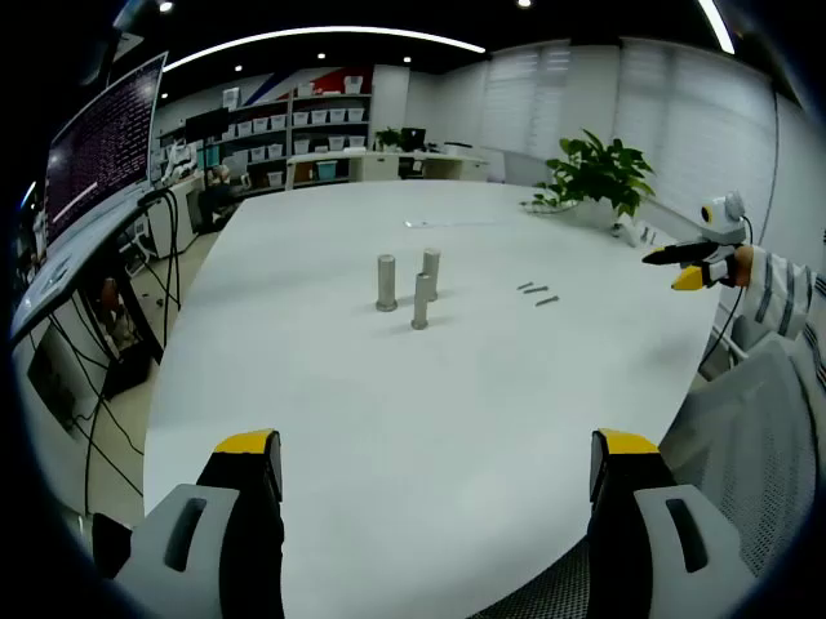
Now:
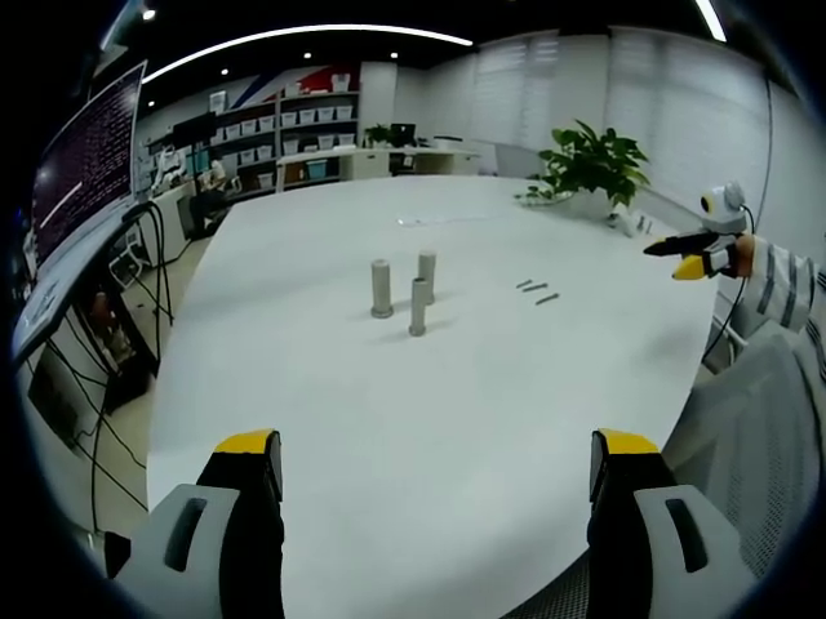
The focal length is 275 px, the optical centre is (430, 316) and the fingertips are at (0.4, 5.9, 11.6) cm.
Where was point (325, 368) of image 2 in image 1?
[329, 357]
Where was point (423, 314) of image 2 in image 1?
[425, 309]
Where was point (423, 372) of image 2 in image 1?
[424, 364]
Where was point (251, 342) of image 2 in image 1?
[256, 330]
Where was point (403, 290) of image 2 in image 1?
[407, 287]
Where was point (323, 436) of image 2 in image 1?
[323, 425]
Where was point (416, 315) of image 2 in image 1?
[418, 309]
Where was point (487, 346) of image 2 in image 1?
[487, 342]
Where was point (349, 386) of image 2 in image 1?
[351, 375]
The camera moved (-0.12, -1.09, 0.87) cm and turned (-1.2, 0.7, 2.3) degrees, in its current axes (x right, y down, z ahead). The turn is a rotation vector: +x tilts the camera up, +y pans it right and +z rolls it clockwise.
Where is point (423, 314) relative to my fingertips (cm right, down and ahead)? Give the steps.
Same point in image 1: (425, 309)
Lens distortion: small
Without the rotation = (425, 309) rotated by (1.2, -0.7, -2.3) degrees = (421, 304)
Disparity in y = 304 - 314 = -10 px
Pixels from centre = 304 - 316 = -12 px
Depth = (focal length * move down - pixels from centre * move ahead) / disparity = (275 * (-1.09) - (-12) * 0.87) / (-10) = (-299.75 - (-10.44)) / (-10) = -289.31 / (-10) = 28.9 cm
Right of the camera = (x - centre x) * depth / focal length = (423 - 430) * 28.9 / 275 = -0.7 cm
Down from the camera = (y - centre y) * depth / focal length = (314 - 316) * 28.9 / 275 = -0.2 cm
From the fingertips = (right, down, depth) - fingertips = (-0.7, -0.2, 28.9) - (0.4, 5.9, 11.6) = (-1.1, -6.1, 17.3) cm
If I closed now, would that point be between the fingertips? no
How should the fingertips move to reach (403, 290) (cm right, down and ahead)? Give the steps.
Same point in image 1: (407, 287)
Lens distortion: small
Without the rotation = (407, 287) rotated by (1.2, -0.7, -2.3) degrees = (402, 282)
Disparity in y = 282 - 290 = -8 px, too small to triangulate
Estimated depth: about 35.9 cm
Right of the camera = (x - centre x) * depth / focal length = (403 - 430) * 35.9 / 275 = -3.5 cm
Down from the camera = (y - centre y) * depth / focal length = (290 - 316) * 35.9 / 275 = -3.4 cm
From the fingertips = (right, down, depth) - fingertips = (-3.5, -3.4, 35.9) - (0.4, 5.9, 11.6) = (-3.9, -9.3, 24.3) cm
If I closed now, would that point be between the fingertips? no
